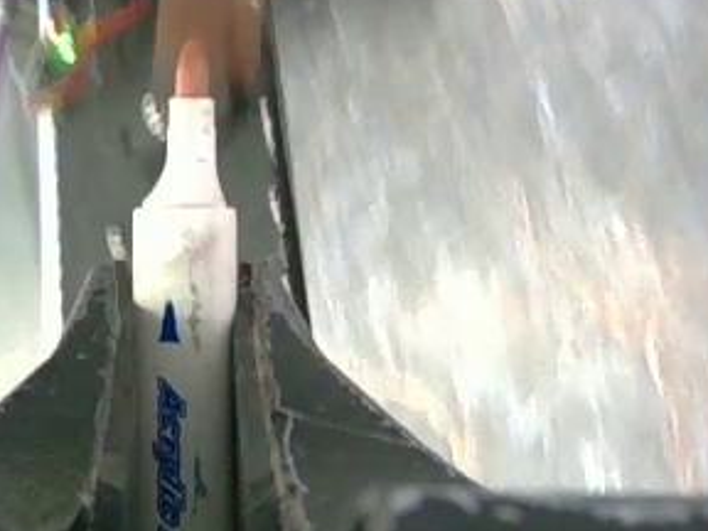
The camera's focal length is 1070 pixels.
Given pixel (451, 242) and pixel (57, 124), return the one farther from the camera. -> Pixel (57, 124) is the farther one.
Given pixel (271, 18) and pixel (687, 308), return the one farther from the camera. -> Pixel (271, 18) is the farther one.
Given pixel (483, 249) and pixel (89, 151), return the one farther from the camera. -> Pixel (89, 151) is the farther one.
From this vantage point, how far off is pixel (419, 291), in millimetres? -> It's roughly 347 mm from the lens.
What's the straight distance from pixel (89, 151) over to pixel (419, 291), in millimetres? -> Somewhere around 171 mm.
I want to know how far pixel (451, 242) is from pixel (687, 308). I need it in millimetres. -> Straight line: 74 mm.
